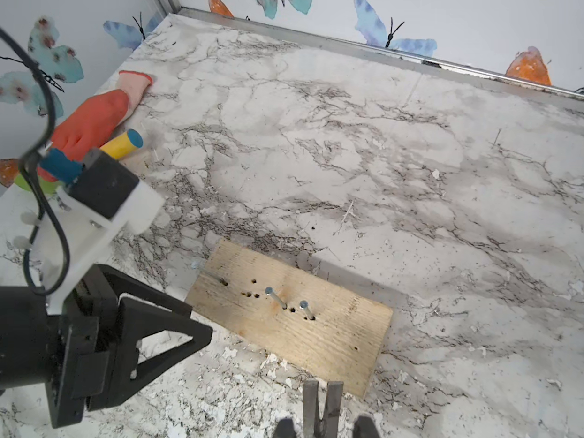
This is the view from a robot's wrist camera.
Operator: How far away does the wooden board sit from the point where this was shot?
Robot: 0.283 metres.
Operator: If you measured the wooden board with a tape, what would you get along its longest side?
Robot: 0.195 metres.
